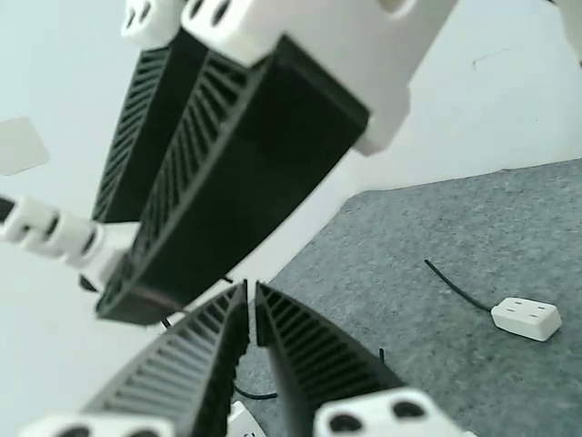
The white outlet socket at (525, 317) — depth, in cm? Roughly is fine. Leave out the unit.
36

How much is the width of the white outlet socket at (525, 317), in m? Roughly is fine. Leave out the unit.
0.03

